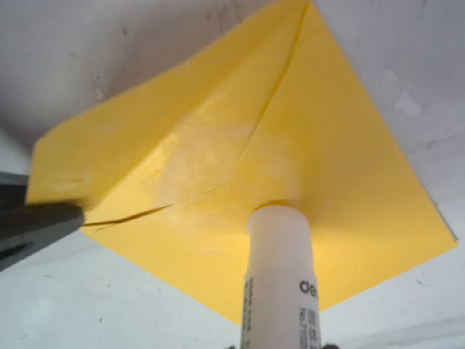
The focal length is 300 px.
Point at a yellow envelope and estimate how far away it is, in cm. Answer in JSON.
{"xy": [257, 126], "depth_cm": 9.4}
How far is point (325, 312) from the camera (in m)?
0.157
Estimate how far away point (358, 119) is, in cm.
9.4
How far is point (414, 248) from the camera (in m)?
0.131
